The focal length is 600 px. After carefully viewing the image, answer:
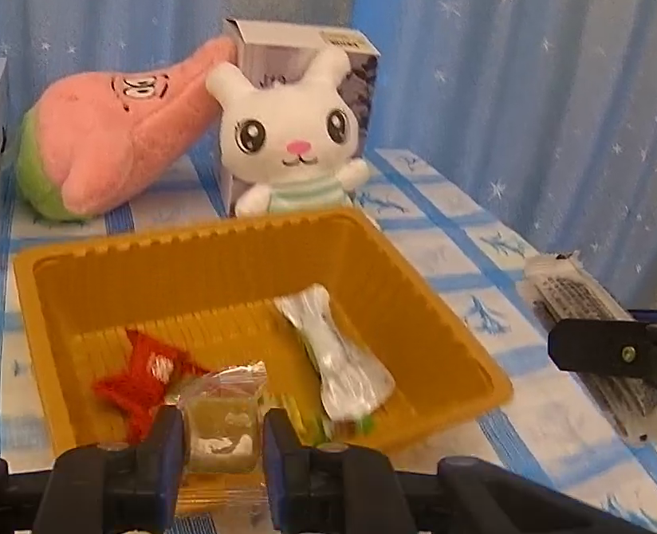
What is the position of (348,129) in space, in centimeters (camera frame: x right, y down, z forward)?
(1.9, -11.8, 50.3)

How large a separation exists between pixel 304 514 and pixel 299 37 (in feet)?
1.680

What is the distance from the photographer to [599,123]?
2.679 feet

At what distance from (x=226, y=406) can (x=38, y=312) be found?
0.719 ft

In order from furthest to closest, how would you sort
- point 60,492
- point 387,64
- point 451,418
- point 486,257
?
point 387,64
point 486,257
point 451,418
point 60,492

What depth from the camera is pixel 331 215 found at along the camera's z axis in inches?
18.44

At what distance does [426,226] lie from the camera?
648 millimetres

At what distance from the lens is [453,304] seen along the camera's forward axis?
1.743 ft

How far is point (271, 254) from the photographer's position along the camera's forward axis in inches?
17.76

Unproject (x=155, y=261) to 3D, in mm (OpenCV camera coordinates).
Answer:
(-120, -4, 402)

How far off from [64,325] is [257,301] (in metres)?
0.150

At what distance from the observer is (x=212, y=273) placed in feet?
1.410

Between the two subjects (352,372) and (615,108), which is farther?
(615,108)

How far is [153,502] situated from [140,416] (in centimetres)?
26.5

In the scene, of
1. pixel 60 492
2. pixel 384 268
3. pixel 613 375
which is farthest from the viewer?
pixel 384 268

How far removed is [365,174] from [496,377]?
0.230 meters

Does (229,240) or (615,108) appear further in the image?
(615,108)

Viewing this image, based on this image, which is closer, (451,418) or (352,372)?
(451,418)

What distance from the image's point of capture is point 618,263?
3.469 feet

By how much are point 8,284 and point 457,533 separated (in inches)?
17.54

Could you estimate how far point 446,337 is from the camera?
0.397 m

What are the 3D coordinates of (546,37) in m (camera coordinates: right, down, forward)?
(0.326, -0.326, 0.777)

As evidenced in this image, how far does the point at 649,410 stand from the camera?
7.42 inches
